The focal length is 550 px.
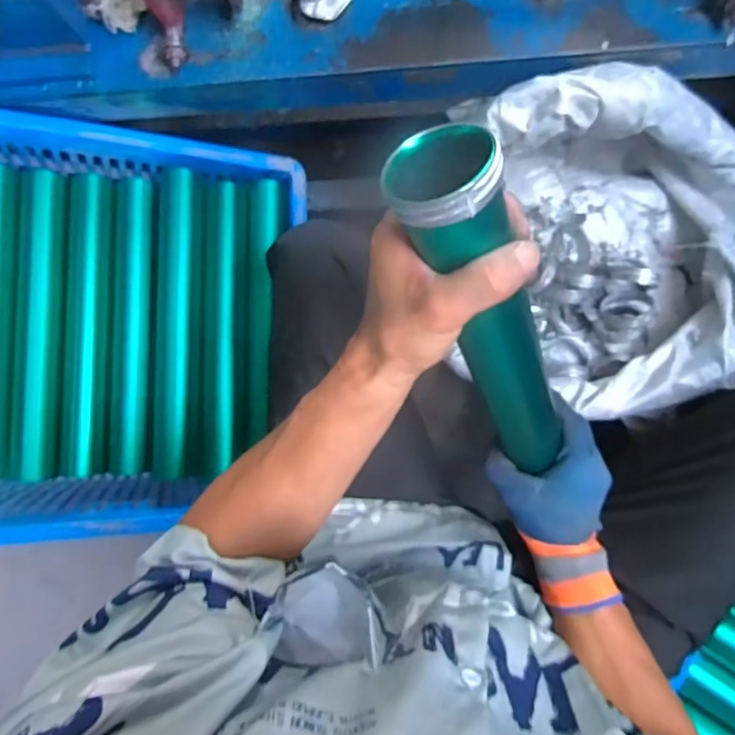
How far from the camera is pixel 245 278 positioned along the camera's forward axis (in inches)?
26.59

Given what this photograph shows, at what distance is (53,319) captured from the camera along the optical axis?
2.131 ft

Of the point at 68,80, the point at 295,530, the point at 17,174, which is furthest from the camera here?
the point at 17,174

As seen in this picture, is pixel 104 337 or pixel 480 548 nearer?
pixel 480 548

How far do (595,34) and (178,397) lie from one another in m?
0.566

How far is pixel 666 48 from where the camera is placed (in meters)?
0.495

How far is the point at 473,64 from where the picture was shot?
0.518 m

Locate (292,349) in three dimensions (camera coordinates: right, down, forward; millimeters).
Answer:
(-74, -18, 542)

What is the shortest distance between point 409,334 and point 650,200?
520 mm

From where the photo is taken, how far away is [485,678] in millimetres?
317

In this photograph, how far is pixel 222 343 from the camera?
666mm

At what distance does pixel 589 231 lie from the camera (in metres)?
0.673

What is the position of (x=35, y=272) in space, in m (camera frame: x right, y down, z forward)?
(-0.389, -0.111, 0.644)

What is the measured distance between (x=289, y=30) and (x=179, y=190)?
0.731 ft

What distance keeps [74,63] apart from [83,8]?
51 millimetres

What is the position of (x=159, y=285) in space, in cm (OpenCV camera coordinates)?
(-24.5, -9.6, 64.7)

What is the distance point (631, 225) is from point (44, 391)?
2.393 feet

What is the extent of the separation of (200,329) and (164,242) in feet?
0.359

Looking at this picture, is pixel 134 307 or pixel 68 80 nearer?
pixel 68 80

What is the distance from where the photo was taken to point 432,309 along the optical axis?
278mm

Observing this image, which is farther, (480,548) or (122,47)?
(122,47)

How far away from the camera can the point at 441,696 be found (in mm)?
286

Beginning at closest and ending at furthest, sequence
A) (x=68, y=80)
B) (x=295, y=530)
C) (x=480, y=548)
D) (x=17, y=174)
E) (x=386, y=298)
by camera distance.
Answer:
(x=386, y=298) < (x=295, y=530) < (x=480, y=548) < (x=68, y=80) < (x=17, y=174)
